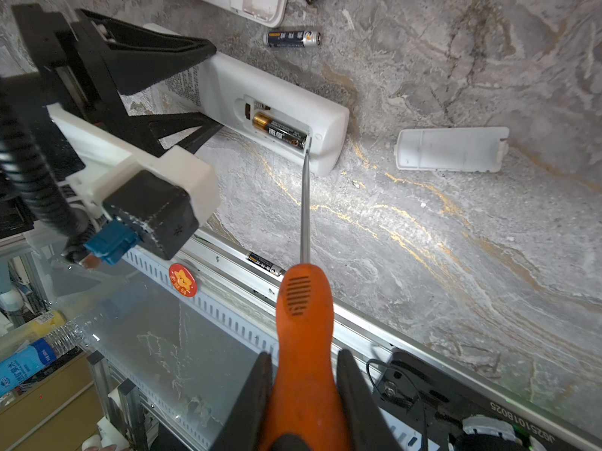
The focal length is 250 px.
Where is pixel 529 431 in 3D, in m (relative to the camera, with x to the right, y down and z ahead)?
(0.167, 0.141, 0.187)

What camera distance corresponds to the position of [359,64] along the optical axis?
168 mm

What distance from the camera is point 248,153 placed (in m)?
0.23

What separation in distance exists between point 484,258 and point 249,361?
12.00 inches

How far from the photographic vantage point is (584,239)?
14.8 cm

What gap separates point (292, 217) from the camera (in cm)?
23.5

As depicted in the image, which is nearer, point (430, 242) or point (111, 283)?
point (430, 242)

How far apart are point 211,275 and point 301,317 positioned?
26.6 centimetres

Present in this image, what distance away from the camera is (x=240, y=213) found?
0.26m

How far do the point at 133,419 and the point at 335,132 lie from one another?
85.4 centimetres

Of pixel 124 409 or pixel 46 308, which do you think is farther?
pixel 46 308

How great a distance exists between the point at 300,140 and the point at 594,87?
15.8cm

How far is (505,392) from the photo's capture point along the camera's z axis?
20.3 cm

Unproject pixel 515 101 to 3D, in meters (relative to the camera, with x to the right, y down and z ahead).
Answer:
(0.120, -0.065, 0.140)

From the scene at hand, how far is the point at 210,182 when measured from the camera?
137 mm

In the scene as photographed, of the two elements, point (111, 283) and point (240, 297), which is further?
point (111, 283)

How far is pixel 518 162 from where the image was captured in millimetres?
149

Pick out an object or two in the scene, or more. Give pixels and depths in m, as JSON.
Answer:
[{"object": "screwdriver", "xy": [303, 312], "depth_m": 0.087}, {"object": "lone battery", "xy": [279, 130], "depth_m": 0.186}, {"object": "remote control", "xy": [331, 116], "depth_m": 0.160}]
